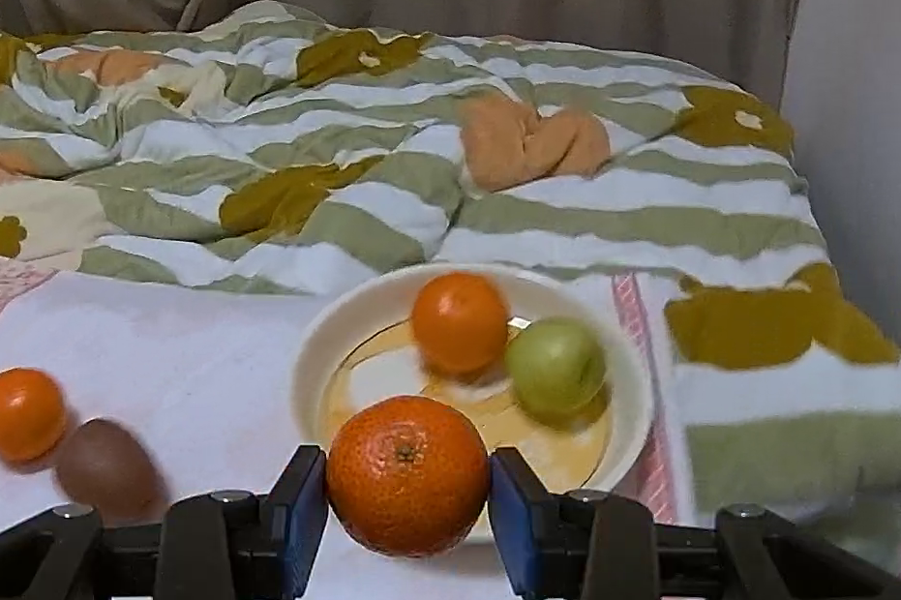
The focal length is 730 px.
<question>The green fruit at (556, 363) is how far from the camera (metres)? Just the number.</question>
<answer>0.373</answer>
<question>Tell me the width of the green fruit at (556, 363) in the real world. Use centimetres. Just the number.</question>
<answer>5.2</answer>
